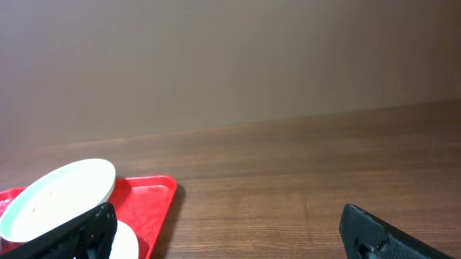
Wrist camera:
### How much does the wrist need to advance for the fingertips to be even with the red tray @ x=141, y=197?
249 mm ahead.

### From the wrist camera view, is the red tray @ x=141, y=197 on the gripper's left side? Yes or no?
Yes

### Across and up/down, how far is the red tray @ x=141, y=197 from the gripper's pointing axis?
Move 154 mm left and 209 mm down.

